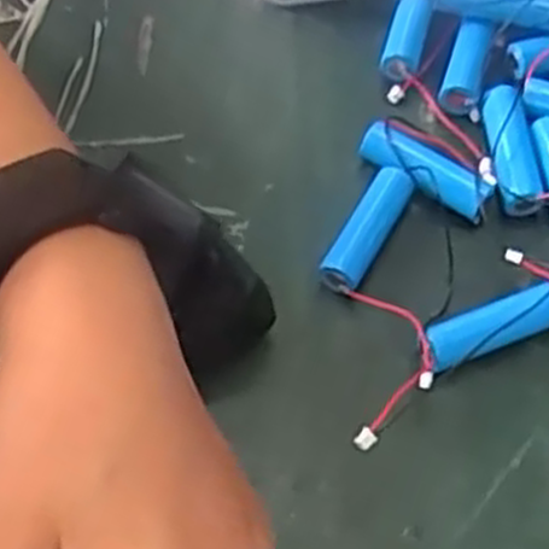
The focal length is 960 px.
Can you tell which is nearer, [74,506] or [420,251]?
[74,506]

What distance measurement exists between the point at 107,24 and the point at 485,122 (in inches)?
6.08

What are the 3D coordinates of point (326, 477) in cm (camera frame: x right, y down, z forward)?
(1.6, 6.4, 29.8)

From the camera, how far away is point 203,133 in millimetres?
366

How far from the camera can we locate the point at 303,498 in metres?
0.293

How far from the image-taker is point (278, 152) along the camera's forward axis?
36.2cm

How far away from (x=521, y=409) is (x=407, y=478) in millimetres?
44

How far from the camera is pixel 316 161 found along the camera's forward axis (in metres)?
0.361

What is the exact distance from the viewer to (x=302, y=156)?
0.362m

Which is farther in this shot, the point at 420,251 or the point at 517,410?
the point at 420,251

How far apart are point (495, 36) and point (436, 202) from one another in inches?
3.37

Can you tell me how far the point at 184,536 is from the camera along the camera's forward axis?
20.5 centimetres

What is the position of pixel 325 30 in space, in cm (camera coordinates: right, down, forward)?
(2.0, -9.6, 39.6)

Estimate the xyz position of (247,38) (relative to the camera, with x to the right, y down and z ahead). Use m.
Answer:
(-0.011, -0.094, 0.395)

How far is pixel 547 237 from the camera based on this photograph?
343 mm

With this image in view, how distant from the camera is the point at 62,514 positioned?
0.657ft

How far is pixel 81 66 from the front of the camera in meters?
0.387

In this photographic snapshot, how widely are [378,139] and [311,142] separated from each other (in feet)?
0.088

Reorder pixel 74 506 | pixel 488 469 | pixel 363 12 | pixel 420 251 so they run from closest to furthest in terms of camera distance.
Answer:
pixel 74 506 → pixel 488 469 → pixel 420 251 → pixel 363 12

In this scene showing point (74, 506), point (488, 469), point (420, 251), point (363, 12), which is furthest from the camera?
point (363, 12)

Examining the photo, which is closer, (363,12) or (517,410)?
(517,410)

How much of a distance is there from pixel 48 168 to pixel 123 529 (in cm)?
10.0
